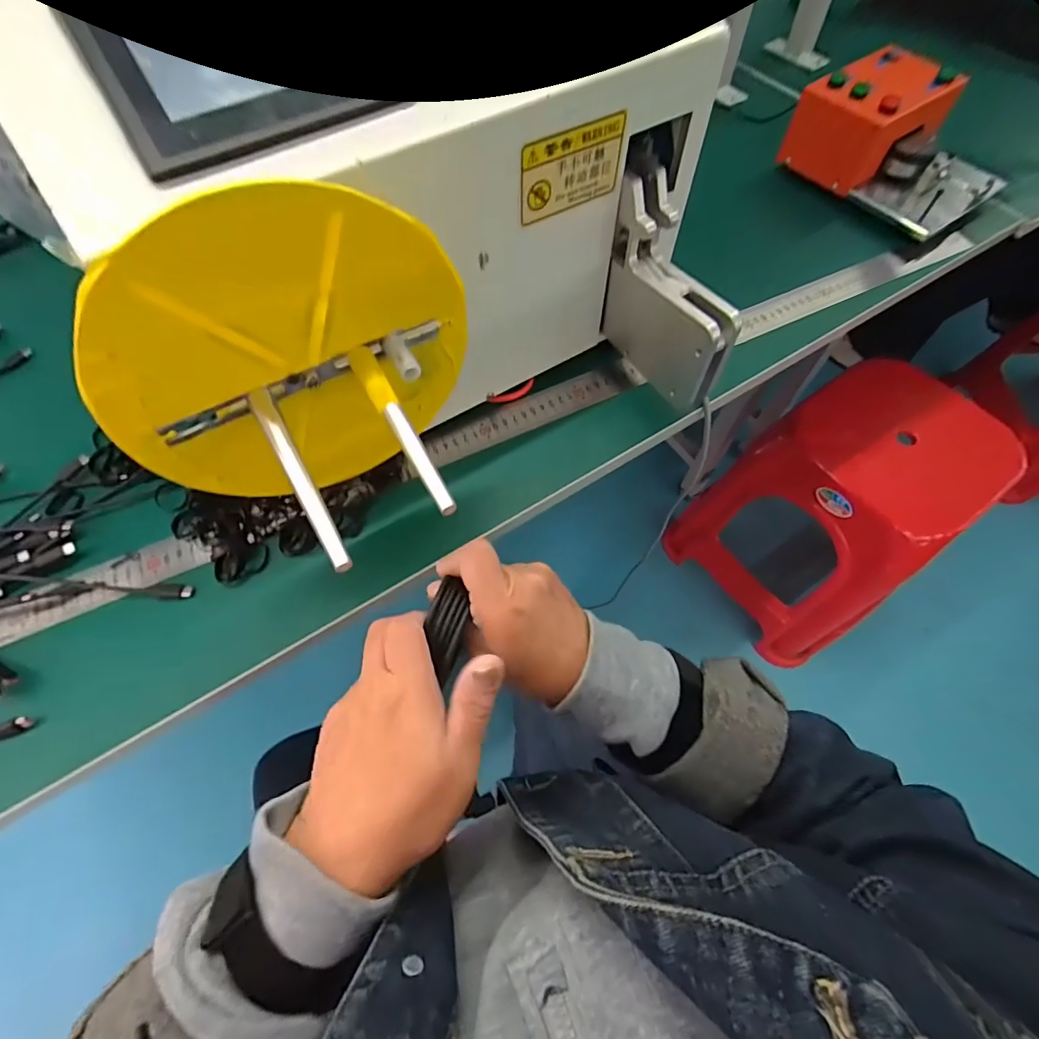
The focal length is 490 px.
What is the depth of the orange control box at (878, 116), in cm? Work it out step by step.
Edge pixels: (786, 168), (936, 62)
Physical size: about 21.8 cm
Size in the image = sqrt((936 - 786)^2 + (168 - 62)^2) = 184 px
Depth = focal length * physical size / size in the image = 490 * 21.8 / 184 = 58.1 cm
